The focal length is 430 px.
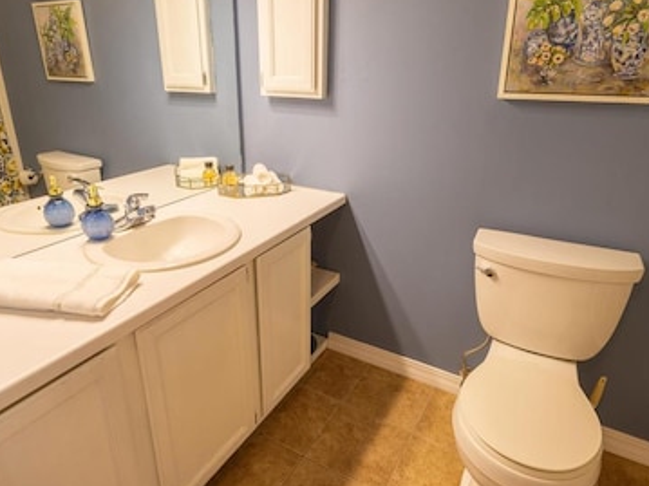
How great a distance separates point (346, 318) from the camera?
6.75ft

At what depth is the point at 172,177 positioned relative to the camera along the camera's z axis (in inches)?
66.0

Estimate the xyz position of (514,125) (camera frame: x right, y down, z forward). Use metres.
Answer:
(0.62, -0.39, 1.41)

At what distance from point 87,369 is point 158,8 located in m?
1.23

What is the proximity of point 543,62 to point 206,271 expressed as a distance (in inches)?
45.7

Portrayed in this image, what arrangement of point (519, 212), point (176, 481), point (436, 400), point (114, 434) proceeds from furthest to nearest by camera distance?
point (436, 400) → point (519, 212) → point (176, 481) → point (114, 434)

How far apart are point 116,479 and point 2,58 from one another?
1.06 m

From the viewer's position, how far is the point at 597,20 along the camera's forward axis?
1190 mm

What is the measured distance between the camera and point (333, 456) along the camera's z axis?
161 centimetres

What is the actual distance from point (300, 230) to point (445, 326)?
0.75 metres

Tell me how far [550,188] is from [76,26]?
1.55 m

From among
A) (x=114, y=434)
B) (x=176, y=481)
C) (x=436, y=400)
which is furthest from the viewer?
(x=436, y=400)

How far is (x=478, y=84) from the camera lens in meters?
1.41

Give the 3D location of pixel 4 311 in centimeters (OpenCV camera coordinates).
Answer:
(-70, 14, 92)

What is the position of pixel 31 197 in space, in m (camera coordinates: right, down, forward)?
(-0.84, -0.13, 1.19)

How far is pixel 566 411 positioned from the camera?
48.8 inches

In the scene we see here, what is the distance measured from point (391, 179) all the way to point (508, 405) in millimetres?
863

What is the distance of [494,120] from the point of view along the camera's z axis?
4.70 feet

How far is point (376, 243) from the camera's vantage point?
1822mm

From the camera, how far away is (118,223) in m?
1.37

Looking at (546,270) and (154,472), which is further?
(546,270)

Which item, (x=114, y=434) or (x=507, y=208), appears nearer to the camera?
(x=114, y=434)

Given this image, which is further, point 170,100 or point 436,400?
point 436,400
